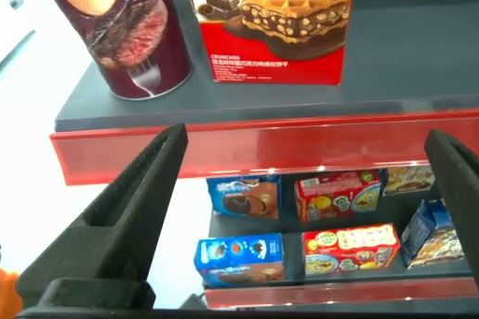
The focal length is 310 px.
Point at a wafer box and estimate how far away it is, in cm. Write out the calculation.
Pixel: (274, 23)
Endpoints: (201, 33), (345, 33)
Size in the image = 345 - 201 = 144 px
Actual size: about 9.3 cm
Depth = focal length * actual size / size in the image = 310 * 9.3 / 144 = 20.0 cm
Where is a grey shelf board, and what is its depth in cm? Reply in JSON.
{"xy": [470, 47], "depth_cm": 24.8}
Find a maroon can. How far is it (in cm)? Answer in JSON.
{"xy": [120, 13], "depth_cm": 17.7}
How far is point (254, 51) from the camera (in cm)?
20.7
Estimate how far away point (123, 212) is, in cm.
8.5
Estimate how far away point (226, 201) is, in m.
0.588
